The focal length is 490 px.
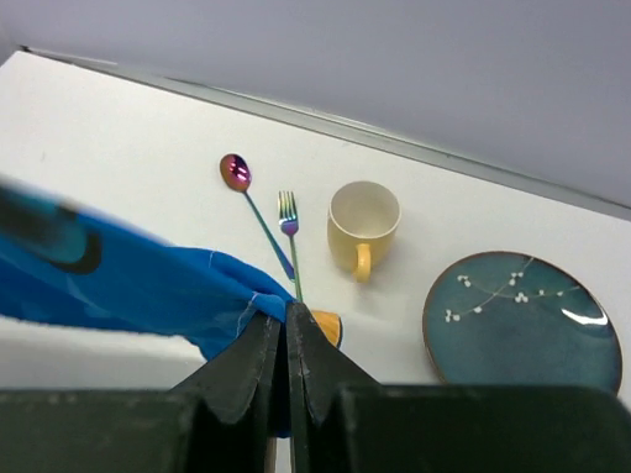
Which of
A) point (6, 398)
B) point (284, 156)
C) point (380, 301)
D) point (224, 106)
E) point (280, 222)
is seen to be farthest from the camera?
point (224, 106)

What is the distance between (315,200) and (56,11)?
0.54 meters

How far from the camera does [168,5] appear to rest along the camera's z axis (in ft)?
2.25

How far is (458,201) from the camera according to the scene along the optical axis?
67.9 cm

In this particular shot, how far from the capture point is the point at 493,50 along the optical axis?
58.7 cm

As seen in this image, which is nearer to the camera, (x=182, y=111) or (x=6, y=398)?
(x=6, y=398)

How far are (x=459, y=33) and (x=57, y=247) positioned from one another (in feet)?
1.82

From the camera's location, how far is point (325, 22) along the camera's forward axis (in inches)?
24.76

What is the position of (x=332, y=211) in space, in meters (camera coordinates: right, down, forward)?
(0.018, -0.027, 0.545)

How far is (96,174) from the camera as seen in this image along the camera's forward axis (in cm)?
67.7

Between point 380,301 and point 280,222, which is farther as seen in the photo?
point 280,222

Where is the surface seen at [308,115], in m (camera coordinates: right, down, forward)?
(-0.012, -0.188, 0.762)

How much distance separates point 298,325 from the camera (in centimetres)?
11.5

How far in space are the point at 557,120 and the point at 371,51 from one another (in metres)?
0.25

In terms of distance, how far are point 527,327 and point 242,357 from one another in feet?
1.80

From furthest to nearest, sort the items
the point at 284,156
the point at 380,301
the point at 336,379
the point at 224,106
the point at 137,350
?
the point at 224,106 → the point at 284,156 → the point at 380,301 → the point at 137,350 → the point at 336,379

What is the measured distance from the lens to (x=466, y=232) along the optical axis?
65.3 cm

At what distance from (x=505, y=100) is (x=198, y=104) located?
44.8 centimetres

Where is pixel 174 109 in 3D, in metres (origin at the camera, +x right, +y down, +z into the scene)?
(-0.222, -0.201, 0.755)

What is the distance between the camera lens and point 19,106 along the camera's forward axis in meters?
0.74

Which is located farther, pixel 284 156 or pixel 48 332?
pixel 284 156

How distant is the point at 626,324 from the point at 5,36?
3.487 feet

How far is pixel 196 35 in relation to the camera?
71.5cm
